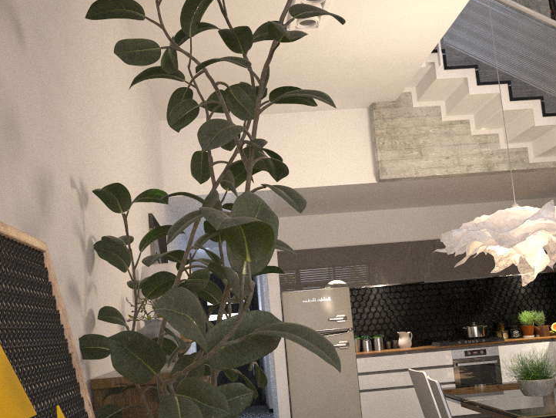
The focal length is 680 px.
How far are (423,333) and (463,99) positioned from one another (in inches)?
136

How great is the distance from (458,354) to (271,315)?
23.7 ft

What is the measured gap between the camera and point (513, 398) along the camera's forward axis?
444 centimetres

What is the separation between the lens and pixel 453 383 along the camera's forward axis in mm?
8245

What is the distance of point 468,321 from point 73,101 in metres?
7.28

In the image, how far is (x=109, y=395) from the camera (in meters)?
2.65

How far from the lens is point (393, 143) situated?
7.18 metres

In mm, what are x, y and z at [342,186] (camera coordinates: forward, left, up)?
(7316, -687, 241)

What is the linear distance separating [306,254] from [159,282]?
19.4 feet

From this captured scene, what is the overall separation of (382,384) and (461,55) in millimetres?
3897

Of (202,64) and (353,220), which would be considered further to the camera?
(353,220)

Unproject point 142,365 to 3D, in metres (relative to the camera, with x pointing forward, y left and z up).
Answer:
(1.59, 0.32, -0.37)

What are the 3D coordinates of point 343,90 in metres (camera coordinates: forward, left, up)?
(6.79, -0.65, 1.16)

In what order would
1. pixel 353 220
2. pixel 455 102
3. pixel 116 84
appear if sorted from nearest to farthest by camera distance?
pixel 116 84 < pixel 455 102 < pixel 353 220

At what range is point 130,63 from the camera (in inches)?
79.5

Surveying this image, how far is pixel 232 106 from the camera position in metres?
2.12

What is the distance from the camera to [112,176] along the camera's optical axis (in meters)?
3.69

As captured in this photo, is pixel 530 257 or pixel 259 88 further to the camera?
pixel 530 257

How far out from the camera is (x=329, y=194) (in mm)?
7739

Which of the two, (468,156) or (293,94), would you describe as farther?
(468,156)

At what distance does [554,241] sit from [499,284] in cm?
458

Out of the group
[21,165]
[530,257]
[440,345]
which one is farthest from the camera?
[440,345]

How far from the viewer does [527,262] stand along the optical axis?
4.85 metres
